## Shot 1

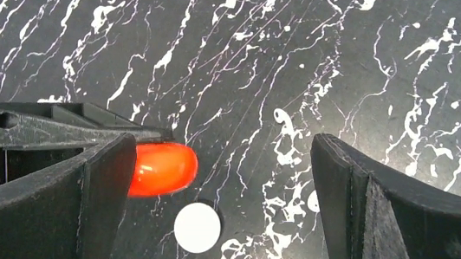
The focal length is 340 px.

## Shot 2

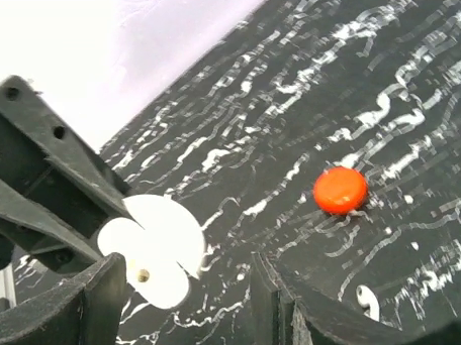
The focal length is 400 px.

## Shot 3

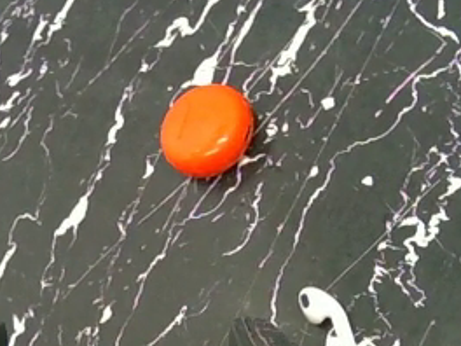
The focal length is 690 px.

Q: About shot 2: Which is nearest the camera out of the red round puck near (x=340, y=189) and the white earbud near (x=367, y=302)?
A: The white earbud
